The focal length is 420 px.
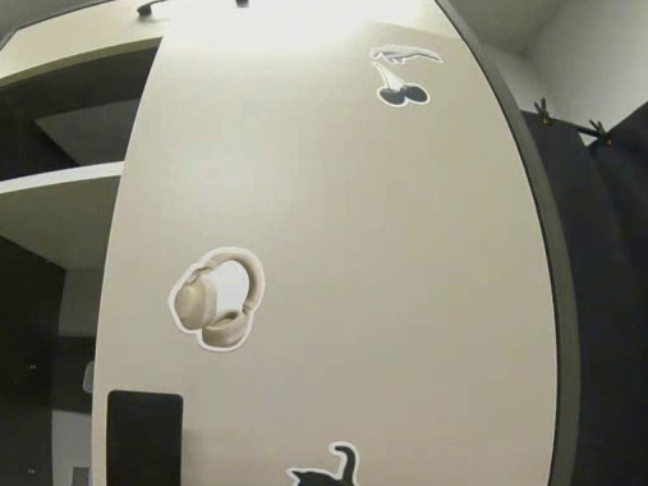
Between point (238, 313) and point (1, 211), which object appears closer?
point (238, 313)

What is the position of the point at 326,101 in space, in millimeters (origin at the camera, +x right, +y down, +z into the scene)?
(6, -112, 268)

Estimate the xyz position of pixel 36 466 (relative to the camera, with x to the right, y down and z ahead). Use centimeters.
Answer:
(-37.9, 32.5, 35.9)

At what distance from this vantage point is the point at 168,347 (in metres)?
0.186

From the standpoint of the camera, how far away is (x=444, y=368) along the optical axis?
192 mm

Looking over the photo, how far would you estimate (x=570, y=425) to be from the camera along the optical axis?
0.182 m

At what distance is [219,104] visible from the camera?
0.264m

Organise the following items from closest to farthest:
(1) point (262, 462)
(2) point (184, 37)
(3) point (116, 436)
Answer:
(3) point (116, 436) → (1) point (262, 462) → (2) point (184, 37)

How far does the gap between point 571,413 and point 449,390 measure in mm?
87

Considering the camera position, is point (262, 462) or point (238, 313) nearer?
point (262, 462)

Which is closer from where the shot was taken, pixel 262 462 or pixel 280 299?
pixel 262 462

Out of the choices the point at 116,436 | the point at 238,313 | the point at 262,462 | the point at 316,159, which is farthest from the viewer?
the point at 316,159

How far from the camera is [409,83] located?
0.284 m

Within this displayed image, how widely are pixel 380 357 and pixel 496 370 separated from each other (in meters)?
0.066

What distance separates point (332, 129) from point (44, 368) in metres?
0.504

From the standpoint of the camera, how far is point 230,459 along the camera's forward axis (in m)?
0.162

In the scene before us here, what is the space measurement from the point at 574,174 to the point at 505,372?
2.967 ft

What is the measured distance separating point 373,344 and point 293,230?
0.080 metres

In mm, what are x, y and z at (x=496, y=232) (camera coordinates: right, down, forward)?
(104, -12, 230)

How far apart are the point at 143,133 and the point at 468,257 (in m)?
0.223

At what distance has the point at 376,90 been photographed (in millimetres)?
277

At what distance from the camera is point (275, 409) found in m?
0.176

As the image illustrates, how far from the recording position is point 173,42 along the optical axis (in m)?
0.308
